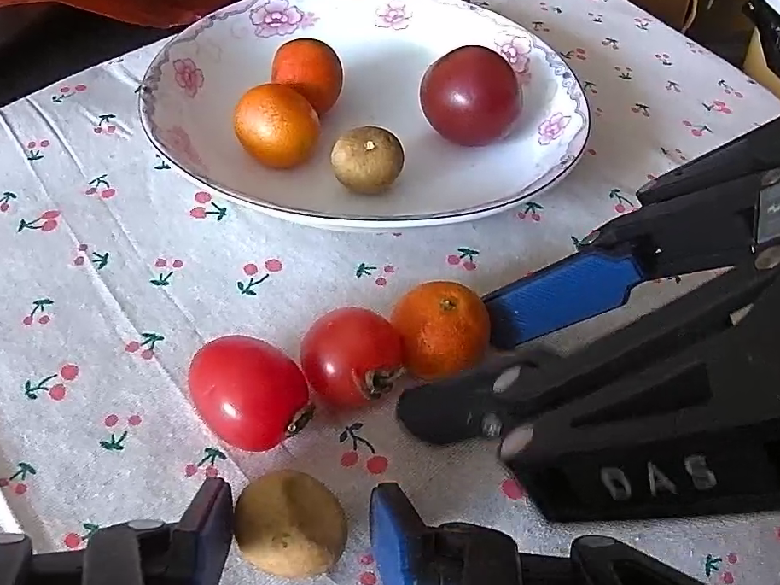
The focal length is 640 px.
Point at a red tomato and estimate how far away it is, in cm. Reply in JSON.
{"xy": [251, 393], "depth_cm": 16.5}
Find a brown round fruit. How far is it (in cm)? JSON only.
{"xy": [369, 157], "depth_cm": 21.8}
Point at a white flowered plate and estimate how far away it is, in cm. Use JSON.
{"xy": [388, 34], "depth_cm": 29.1}
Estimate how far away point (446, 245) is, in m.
0.228
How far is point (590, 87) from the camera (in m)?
0.287
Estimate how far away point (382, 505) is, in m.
0.136
